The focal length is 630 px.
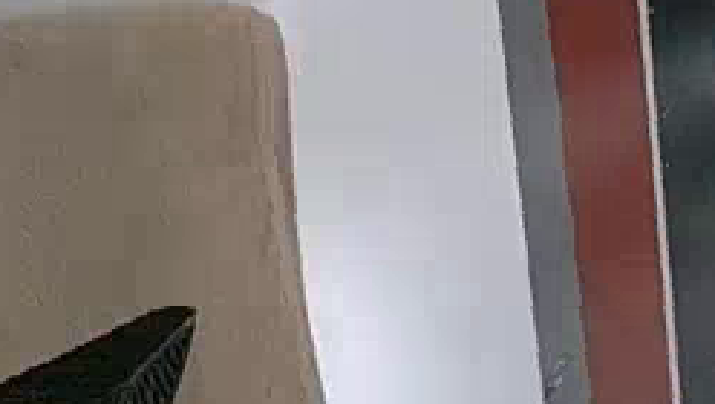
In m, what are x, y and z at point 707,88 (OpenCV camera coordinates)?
(2.051, -0.659, 3.367)

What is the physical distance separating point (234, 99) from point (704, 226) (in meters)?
3.689

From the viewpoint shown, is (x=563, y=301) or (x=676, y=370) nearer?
(x=563, y=301)

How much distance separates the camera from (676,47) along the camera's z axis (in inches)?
118.59

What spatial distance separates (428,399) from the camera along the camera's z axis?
1.535ft

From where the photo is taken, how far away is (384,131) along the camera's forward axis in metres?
0.419

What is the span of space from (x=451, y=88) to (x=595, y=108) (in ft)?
7.578

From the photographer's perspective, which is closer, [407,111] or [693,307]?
[407,111]

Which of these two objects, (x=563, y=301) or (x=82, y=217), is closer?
(x=82, y=217)

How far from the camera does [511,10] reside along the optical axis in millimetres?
2095

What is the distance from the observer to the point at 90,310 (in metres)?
0.304

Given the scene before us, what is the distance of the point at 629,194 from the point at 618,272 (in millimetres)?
360

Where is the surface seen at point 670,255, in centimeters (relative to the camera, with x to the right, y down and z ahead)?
(158.2, 27.7, 300.6)

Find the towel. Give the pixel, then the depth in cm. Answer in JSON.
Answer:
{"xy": [96, 189], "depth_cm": 30.0}

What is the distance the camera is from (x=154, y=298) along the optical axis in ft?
1.045

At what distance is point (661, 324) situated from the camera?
2941 millimetres

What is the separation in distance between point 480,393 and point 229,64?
341 millimetres

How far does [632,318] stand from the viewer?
111.51 inches
